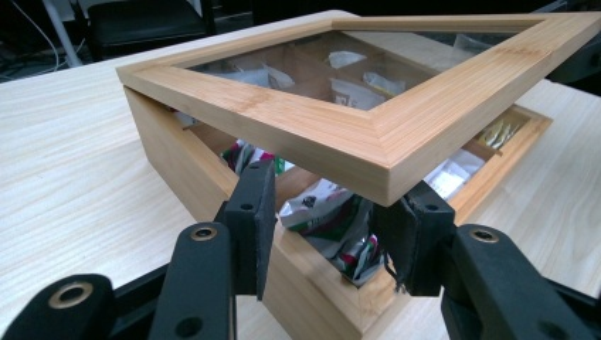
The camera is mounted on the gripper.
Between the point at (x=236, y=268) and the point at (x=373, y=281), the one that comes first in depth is the point at (x=236, y=268).
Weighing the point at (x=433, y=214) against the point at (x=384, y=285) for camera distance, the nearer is the point at (x=433, y=214).
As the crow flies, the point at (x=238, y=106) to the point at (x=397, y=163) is 0.07 m.
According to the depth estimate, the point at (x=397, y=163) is 0.07 m from the camera.
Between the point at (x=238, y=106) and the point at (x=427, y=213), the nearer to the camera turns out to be the point at (x=427, y=213).
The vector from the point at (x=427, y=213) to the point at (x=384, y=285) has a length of 0.06 m.
